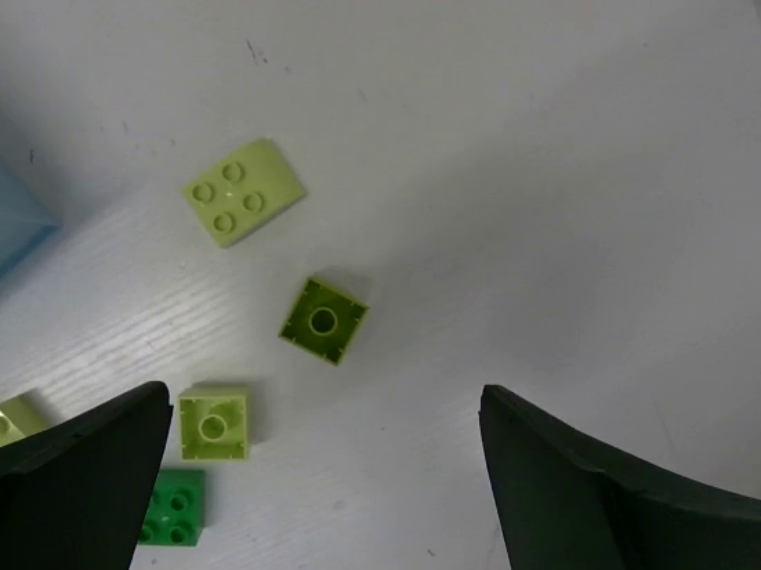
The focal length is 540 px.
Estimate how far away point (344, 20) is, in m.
0.255
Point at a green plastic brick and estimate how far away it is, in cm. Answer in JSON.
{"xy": [176, 511], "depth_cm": 25.4}
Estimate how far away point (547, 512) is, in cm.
9.9
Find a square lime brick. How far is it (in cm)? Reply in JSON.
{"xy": [14, 420], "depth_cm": 25.0}
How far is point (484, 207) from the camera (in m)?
0.268
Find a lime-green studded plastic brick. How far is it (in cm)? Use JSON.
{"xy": [253, 185], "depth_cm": 24.3}
